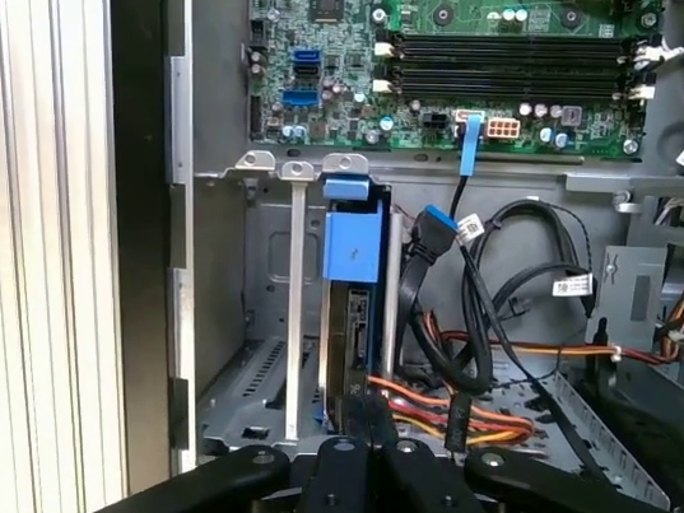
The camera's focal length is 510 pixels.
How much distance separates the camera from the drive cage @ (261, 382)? 27.7 cm.
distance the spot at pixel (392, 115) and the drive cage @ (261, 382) 18.3 cm.
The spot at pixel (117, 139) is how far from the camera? 18.0 cm.
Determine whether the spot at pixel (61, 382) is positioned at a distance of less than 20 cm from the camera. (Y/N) N.
